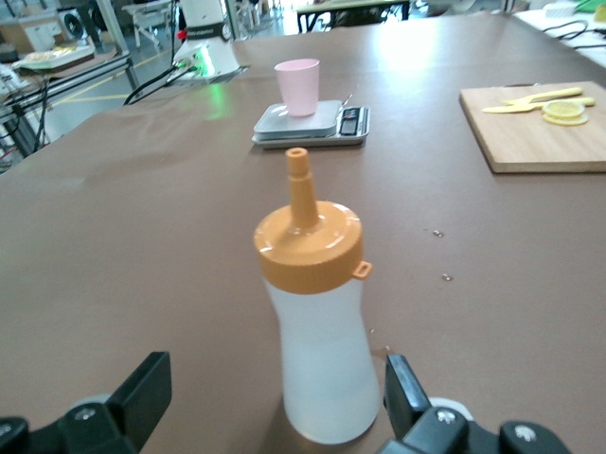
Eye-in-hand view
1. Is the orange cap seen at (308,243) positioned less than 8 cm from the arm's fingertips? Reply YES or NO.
YES
